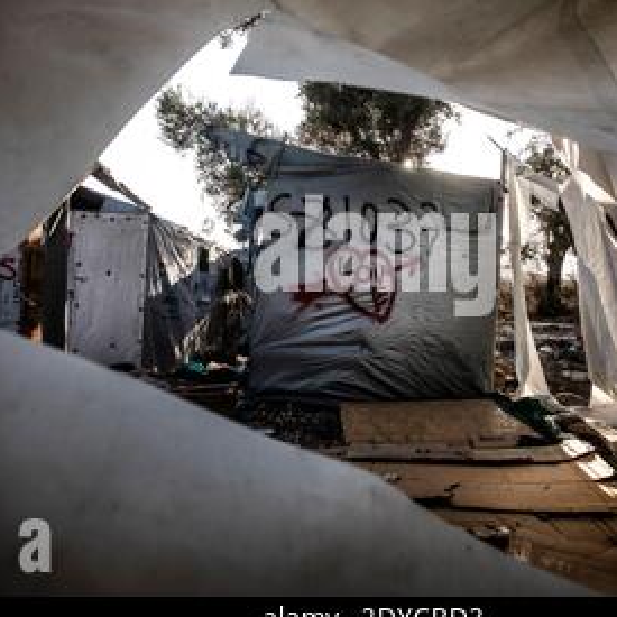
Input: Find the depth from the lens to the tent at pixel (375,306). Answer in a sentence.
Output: In this image, the depth of the tent at pixel (375,306) is roughly 15.5 feet.
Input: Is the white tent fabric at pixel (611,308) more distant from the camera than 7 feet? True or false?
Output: True
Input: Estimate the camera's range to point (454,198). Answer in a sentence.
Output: From the look of it, point (454,198) is 16.1 feet from the camera.
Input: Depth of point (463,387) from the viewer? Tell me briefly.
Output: Point (463,387) is at a depth of 15.7 feet.
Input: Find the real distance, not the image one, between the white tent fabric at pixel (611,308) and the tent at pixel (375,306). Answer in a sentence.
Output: As the crow flies, the white tent fabric at pixel (611,308) to the tent at pixel (375,306) is 6.3 feet.
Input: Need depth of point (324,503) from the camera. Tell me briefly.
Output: The depth of point (324,503) is 4.4 feet.
